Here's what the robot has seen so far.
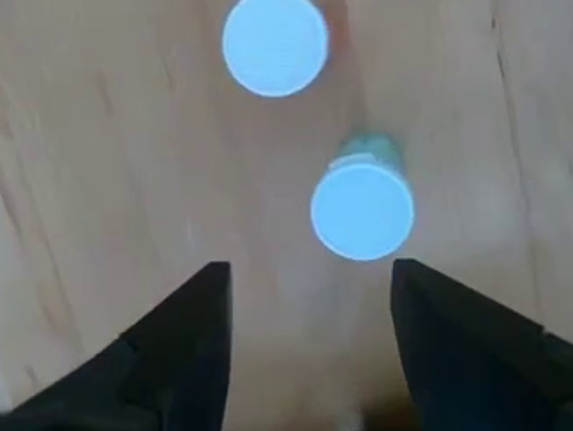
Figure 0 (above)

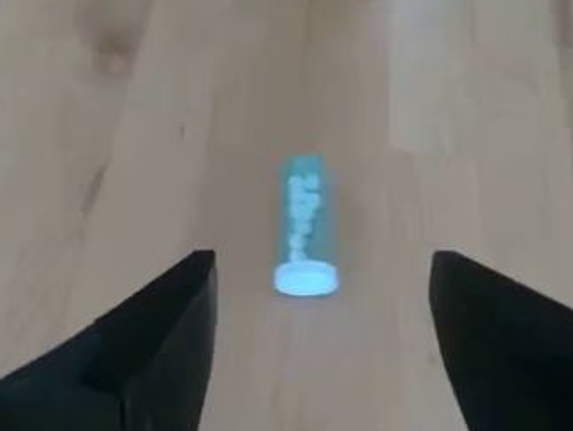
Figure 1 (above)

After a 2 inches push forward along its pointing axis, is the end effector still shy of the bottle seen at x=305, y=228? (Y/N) Y
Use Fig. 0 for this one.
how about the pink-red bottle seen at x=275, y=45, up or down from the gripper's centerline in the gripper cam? up
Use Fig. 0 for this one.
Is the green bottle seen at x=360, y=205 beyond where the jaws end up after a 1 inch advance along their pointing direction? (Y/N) Y
